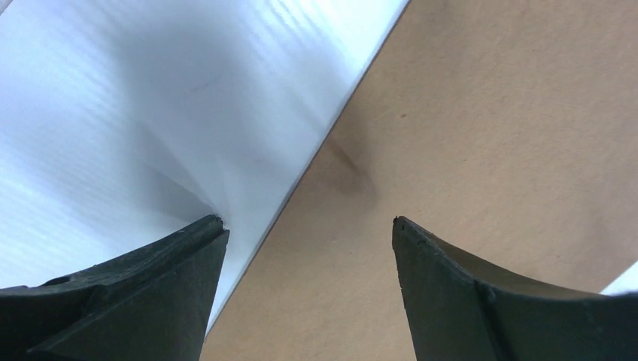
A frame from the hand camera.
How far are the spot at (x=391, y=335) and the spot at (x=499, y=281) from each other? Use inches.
roughly 7.1 inches
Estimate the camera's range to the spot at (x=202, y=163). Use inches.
roughly 5.2 inches
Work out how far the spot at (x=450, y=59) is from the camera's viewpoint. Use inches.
roughly 5.3 inches
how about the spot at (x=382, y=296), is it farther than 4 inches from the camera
yep
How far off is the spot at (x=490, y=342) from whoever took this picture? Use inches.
roughly 2.4 inches
